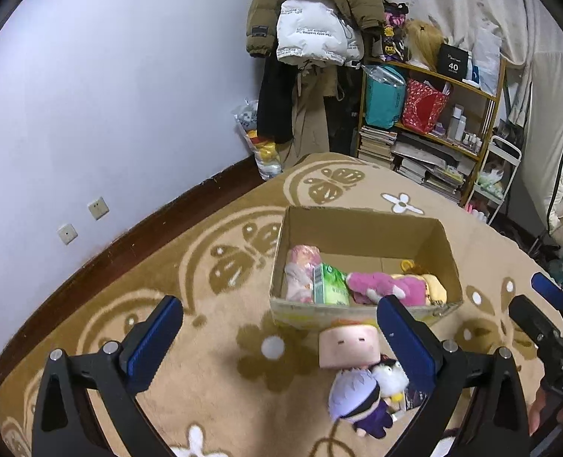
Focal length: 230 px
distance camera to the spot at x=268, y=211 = 50 cm
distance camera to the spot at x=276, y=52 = 70 cm
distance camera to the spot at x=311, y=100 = 106 cm
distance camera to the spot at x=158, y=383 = 24 cm
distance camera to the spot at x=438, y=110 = 81 cm
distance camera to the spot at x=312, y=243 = 38 cm
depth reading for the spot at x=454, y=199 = 100 cm
